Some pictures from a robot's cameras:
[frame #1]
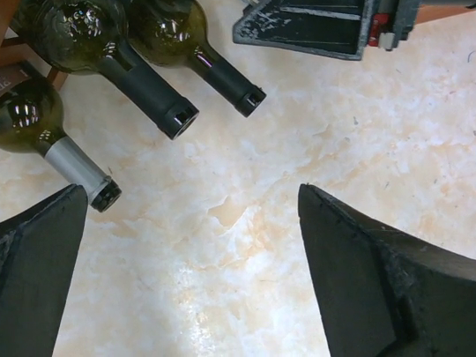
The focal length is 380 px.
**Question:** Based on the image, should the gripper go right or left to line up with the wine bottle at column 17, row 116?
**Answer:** Left

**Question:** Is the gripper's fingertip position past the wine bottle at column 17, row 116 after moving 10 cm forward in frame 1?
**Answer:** No

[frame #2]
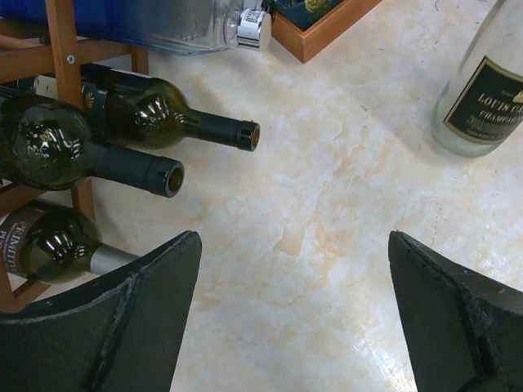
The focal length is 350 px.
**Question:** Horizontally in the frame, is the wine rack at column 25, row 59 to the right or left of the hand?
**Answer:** Left

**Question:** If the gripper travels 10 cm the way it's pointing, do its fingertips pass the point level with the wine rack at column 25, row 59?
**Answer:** No

